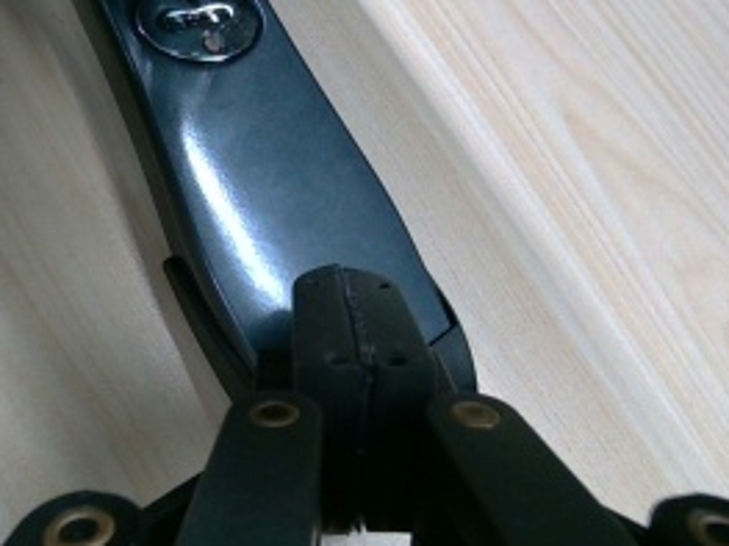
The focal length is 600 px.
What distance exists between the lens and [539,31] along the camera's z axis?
20.5 cm

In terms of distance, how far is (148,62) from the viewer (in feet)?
0.391

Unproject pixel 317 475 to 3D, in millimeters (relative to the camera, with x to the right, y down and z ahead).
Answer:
(-5, 21, 61)

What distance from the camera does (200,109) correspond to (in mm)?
120

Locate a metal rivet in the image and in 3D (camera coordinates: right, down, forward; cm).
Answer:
(195, 12), at (-3.6, -5.5, 12.5)

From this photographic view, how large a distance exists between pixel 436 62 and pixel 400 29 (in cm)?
1.4

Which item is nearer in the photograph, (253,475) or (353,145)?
(253,475)

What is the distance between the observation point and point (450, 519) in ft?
0.219

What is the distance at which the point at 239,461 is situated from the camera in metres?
0.061

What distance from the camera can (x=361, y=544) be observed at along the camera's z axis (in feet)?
0.388

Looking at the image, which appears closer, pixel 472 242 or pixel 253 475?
pixel 253 475

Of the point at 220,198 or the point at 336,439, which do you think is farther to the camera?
the point at 220,198

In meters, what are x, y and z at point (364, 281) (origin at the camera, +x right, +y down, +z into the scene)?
(0.000, 0.001, 0.097)

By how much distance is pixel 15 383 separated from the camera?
10.0 centimetres

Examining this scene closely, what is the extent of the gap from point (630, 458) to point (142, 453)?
0.387 ft

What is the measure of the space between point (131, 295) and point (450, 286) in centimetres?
7.6

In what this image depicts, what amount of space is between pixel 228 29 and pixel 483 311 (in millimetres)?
88

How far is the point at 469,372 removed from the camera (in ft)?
0.341
